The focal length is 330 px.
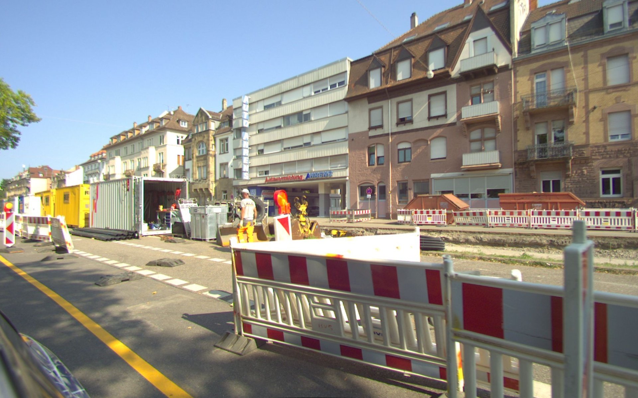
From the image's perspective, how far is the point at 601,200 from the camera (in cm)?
2083

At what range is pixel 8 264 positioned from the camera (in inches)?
340

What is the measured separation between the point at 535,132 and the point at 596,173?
4423mm

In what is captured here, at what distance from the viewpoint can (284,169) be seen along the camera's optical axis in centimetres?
3985

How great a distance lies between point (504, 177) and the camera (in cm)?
2436

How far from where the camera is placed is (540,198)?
63.1 ft

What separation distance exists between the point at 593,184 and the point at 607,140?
9.18 feet

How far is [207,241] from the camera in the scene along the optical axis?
12.3 meters

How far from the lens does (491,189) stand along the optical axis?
24938mm

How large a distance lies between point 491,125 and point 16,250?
28.0 metres

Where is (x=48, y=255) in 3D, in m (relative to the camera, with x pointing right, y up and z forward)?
(-8.15, -1.72, 10.17)

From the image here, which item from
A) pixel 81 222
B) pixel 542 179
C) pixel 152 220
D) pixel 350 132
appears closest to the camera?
pixel 152 220

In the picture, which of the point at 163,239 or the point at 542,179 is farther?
the point at 542,179

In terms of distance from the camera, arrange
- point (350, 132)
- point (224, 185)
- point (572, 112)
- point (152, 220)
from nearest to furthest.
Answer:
point (152, 220) < point (572, 112) < point (350, 132) < point (224, 185)

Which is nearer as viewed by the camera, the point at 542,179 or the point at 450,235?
the point at 450,235

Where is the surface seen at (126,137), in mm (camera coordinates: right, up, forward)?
(-41615, 13108, 73453)

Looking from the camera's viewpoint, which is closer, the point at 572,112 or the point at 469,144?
the point at 572,112

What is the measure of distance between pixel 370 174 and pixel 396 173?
2738mm

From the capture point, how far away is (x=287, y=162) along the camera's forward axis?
39149mm

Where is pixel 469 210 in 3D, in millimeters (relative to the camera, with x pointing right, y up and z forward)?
(11071, -854, 23617)

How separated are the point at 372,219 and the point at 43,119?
108ft

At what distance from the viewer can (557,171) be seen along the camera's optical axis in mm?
22528

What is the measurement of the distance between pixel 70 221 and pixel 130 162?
5625 centimetres
